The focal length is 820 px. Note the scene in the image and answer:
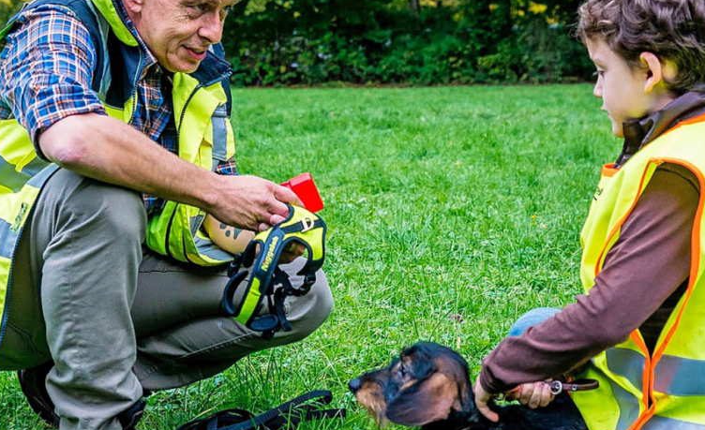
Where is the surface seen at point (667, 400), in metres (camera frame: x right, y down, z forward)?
(0.85, 0.50, 2.17)

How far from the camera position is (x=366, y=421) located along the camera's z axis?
3.10 metres

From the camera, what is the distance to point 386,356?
364cm

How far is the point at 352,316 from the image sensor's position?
412cm

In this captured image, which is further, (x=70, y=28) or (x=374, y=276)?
(x=374, y=276)

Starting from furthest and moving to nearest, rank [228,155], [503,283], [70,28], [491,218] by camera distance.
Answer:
[491,218] → [503,283] → [228,155] → [70,28]

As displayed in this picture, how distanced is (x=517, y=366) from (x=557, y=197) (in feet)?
14.1

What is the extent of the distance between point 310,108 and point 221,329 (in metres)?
11.1

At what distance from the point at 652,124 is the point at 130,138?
1.47 m

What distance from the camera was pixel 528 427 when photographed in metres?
2.49

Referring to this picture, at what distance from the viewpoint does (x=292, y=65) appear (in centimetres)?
2706

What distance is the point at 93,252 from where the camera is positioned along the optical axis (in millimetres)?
2503

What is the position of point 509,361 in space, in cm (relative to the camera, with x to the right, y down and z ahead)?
(43, 40, 222)

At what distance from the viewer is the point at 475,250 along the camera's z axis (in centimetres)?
508

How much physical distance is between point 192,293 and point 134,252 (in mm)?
503

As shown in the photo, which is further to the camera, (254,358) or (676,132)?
(254,358)

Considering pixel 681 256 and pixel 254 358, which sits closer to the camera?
pixel 681 256

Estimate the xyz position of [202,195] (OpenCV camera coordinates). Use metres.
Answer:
(-0.46, -0.06, 2.57)

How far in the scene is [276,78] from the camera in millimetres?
26730

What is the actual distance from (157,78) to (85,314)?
919 millimetres

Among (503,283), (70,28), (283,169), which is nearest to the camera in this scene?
(70,28)

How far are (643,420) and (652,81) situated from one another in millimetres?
934

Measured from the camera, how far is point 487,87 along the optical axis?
22.8 metres
